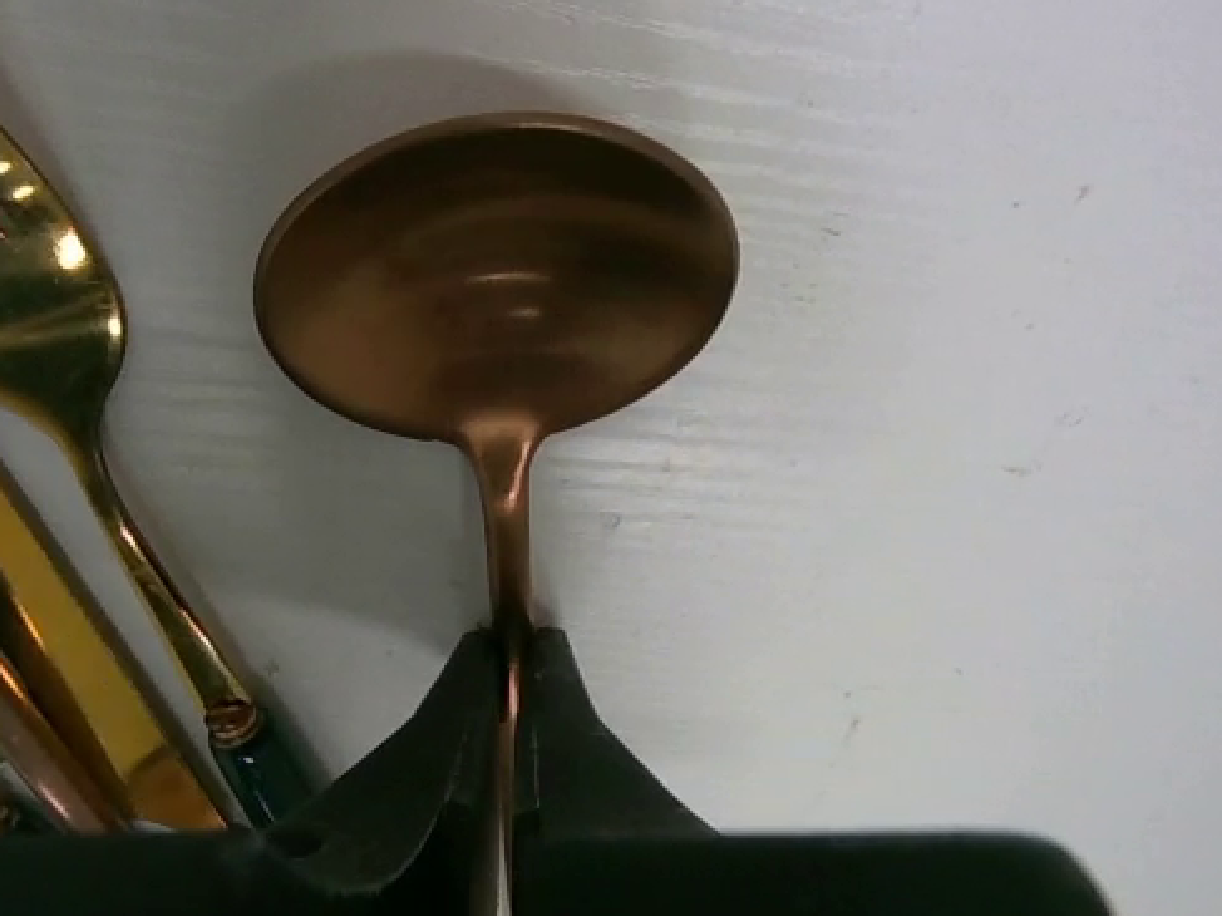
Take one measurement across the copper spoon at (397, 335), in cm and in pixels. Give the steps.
True size: about 4.0 cm
Opposite edges: (259, 263), (572, 426)
Size in the image = sqrt((572 - 259)^2 + (426 - 263)^2) = 353 px
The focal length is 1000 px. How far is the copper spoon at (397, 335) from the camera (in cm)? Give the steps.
Distance = focal length * true size / size in the image = 1000 * 4.0 / 353 = 11.3 cm
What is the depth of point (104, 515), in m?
0.124
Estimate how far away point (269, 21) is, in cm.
9.5
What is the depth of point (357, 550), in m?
0.136
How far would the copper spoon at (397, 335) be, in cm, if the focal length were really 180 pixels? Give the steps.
Distance = focal length * true size / size in the image = 180 * 4.0 / 353 = 2.0 cm
